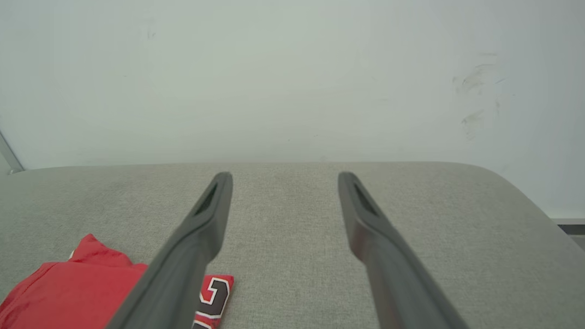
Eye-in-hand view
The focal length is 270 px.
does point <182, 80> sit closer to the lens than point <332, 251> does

No.

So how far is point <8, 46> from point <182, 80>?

About 51.7 cm.

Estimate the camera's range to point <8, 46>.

About 66.5 cm.

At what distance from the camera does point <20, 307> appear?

About 23.4 cm.

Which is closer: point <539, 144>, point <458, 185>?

Point <458, 185>.

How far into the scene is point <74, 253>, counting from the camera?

About 30.9 cm.

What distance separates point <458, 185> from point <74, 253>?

About 56.0 cm.

